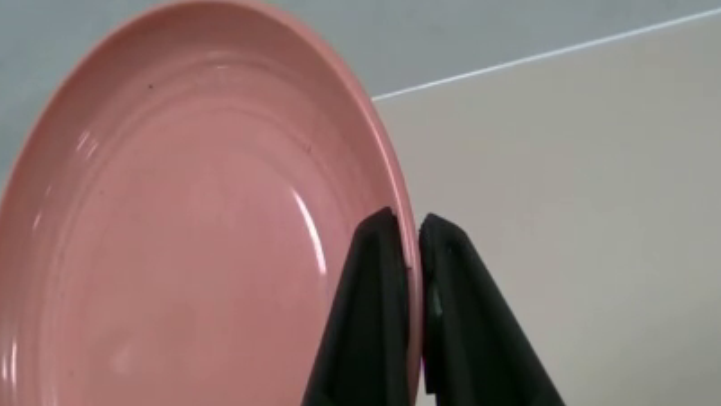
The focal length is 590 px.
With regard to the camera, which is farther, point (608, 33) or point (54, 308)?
point (608, 33)

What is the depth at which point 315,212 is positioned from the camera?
0.491ft

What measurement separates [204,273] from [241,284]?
0.047 ft

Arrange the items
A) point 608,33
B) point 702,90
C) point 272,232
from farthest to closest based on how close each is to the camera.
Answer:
1. point 608,33
2. point 702,90
3. point 272,232

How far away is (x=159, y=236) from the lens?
0.18 meters

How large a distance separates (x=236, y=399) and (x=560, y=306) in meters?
0.27

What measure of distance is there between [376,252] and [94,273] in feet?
0.39

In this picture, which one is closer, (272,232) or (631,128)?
(272,232)

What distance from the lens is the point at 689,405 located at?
284 mm

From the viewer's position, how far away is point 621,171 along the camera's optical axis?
1.402ft

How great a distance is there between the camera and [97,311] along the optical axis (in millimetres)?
182

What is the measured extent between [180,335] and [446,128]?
17.62 inches

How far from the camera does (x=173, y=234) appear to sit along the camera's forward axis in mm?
174

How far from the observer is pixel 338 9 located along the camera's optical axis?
2.059 ft

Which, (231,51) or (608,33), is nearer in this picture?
(231,51)

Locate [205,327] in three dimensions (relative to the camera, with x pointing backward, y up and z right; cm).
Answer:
(-16.1, -3.5, -4.3)

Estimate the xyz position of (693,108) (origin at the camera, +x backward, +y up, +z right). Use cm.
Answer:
(-44.1, 7.0, 24.8)

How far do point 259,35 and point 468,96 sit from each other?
0.47 metres

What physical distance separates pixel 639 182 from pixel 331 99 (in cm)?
33.7

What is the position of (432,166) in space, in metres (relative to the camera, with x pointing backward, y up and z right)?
(-0.542, 0.033, 0.065)

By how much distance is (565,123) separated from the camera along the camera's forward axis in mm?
496

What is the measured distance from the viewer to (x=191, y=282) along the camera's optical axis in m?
0.17

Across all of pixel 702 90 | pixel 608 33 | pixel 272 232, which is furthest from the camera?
pixel 608 33
